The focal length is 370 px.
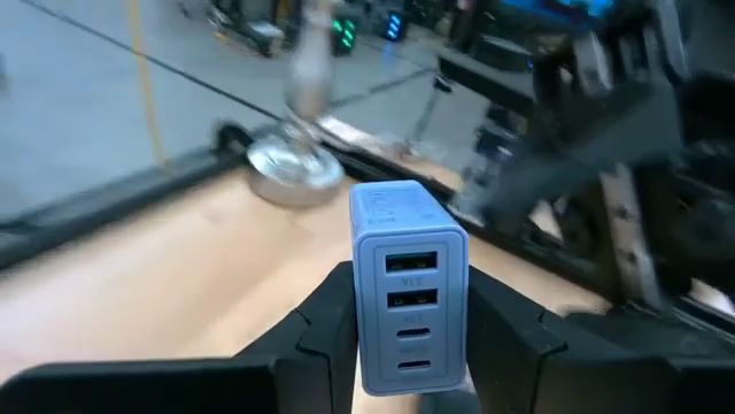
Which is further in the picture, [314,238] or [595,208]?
[314,238]

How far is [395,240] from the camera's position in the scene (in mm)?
84

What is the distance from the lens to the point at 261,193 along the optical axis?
472 millimetres

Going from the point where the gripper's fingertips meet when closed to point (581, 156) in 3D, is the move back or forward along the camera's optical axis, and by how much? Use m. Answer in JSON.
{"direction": "forward", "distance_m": 0.026}

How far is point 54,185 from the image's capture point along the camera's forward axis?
5.121 feet

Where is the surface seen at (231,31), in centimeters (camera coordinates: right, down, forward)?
(-149.8, -193.1, 398.1)

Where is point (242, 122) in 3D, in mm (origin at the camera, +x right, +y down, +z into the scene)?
(-858, -595, 2496)

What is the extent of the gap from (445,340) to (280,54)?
4.389 m

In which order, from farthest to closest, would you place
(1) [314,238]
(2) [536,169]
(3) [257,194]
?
(3) [257,194], (1) [314,238], (2) [536,169]

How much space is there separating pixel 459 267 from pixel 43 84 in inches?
118.38

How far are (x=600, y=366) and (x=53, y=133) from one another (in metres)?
2.456

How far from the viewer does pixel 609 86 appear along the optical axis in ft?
0.489

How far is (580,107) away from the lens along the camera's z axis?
6.10 inches

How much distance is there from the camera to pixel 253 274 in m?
0.369

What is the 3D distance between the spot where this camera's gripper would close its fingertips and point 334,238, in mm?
342

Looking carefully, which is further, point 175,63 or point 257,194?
point 175,63

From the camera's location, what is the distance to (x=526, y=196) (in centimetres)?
13.0

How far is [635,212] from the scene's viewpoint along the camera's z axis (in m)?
0.156

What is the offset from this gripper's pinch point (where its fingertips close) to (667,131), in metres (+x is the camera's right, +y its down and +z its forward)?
(0.097, -0.048, 0.023)

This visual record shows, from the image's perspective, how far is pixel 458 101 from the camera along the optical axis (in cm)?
401.6

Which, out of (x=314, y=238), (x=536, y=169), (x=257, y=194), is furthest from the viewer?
(x=257, y=194)

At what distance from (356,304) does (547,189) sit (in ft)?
0.277

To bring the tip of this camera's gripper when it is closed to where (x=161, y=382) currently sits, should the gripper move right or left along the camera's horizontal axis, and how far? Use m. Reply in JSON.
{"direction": "left", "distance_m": 0.031}

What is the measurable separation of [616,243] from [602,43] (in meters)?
0.088

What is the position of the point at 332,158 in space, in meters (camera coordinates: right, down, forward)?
(-0.054, -0.075, 0.531)

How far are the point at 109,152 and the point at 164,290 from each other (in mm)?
1925

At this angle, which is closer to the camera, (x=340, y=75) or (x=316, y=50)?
(x=316, y=50)
